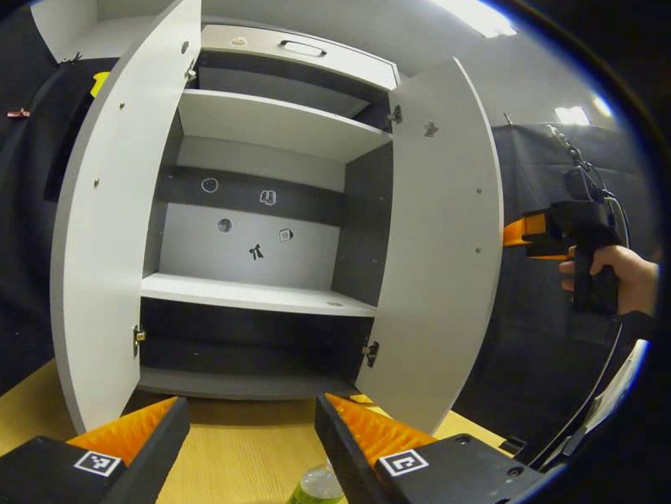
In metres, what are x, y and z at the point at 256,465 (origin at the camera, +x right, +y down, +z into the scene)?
(-0.103, 0.440, 0.333)

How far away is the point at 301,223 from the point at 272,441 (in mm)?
643

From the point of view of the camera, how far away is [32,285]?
0.48 metres

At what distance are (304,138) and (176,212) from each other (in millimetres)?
410

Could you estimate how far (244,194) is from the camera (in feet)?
2.30

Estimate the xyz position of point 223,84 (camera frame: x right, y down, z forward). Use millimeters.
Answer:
(-263, -558, 591)

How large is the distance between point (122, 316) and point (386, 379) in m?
0.47

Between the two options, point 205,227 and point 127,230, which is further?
point 205,227

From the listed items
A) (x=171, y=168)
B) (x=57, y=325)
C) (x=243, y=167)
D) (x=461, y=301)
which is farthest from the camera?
(x=243, y=167)

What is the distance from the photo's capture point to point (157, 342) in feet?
1.73

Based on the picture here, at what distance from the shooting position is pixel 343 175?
846 millimetres

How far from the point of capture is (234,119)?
21.69 inches

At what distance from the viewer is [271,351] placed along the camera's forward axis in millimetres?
676

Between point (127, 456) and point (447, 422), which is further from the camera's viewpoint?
point (447, 422)

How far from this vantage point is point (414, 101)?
52.1 centimetres

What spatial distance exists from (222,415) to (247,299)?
328 mm

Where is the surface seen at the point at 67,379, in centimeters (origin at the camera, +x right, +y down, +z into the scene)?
(-21.6, 12.4, 11.7)

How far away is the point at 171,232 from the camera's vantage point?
0.61m

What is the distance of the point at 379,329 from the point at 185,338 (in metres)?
0.50

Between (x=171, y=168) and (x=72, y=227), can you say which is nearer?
(x=72, y=227)

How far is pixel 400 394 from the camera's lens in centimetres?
42.2

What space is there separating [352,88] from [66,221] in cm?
73.6

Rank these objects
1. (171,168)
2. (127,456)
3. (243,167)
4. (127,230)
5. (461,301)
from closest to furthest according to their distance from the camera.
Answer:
(127,456)
(127,230)
(461,301)
(171,168)
(243,167)
